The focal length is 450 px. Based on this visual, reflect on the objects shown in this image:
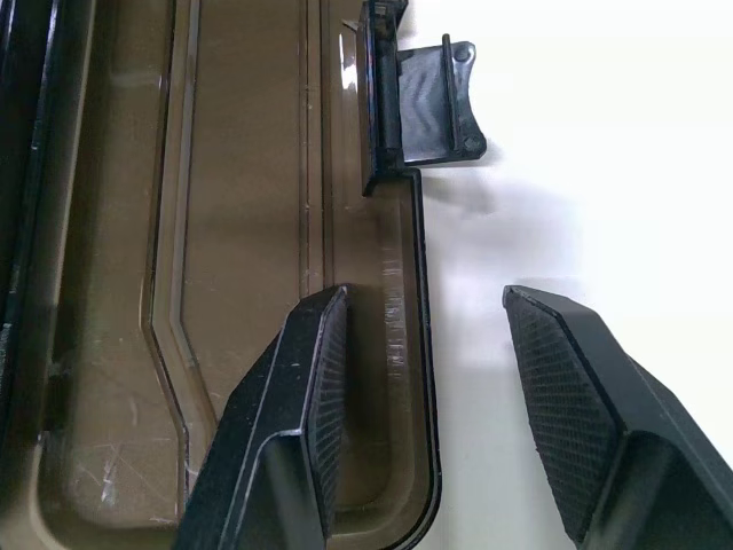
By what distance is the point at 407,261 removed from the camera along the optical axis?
108mm

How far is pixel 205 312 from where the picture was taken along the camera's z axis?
100 millimetres

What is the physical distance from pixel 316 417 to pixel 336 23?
0.341 feet

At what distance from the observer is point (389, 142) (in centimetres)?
10.3

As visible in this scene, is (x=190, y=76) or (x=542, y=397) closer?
(x=542, y=397)

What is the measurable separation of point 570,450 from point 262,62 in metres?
0.112

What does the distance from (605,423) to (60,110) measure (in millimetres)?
130

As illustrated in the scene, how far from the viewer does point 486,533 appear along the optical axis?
0.309 feet

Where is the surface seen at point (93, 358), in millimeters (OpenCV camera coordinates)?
(-57, 18, 96)

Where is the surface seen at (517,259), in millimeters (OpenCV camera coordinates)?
(40, -4, 116)

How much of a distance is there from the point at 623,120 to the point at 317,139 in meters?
0.093

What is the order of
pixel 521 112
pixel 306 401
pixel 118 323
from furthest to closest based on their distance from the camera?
pixel 521 112 → pixel 118 323 → pixel 306 401

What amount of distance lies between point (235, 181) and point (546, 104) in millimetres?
92

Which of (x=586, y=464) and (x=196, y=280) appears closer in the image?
(x=586, y=464)

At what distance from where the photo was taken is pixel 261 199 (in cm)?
10.8

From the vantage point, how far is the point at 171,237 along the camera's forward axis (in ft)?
0.340

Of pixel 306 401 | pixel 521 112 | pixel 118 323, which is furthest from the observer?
pixel 521 112

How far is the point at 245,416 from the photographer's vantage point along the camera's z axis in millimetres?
63

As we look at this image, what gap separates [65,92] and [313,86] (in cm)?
6.0

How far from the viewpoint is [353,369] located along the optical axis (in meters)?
0.100

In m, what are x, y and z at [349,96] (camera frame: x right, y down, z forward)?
(-0.003, -0.046, 0.116)

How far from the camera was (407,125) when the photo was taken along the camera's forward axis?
10.4cm

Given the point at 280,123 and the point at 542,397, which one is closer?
the point at 542,397
